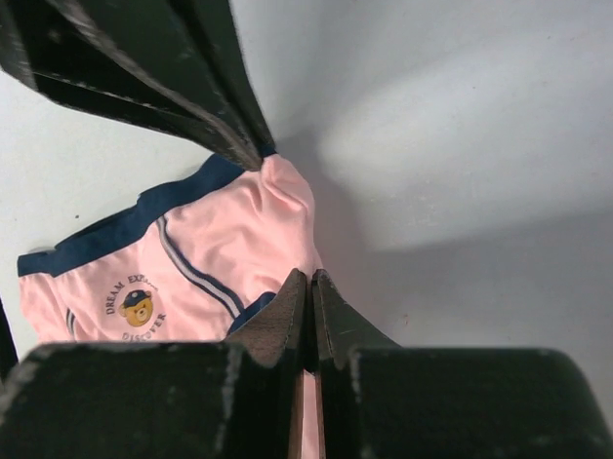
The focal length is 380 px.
1. Which of these is closer to the viewer: the surface at 324,181 or the surface at 291,349?
The surface at 291,349.
2. distance from the surface at 291,349 to the surface at 380,322?
10.0 centimeters.
3. Need depth of the surface at 36,124 from the camera.
26.1 centimeters.
4. Any idea how far the surface at 169,44 is from the surface at 3,276?
32.2 centimeters.
5. Between the surface at 380,322 and the surface at 3,276, which is at greater depth?
The surface at 3,276.
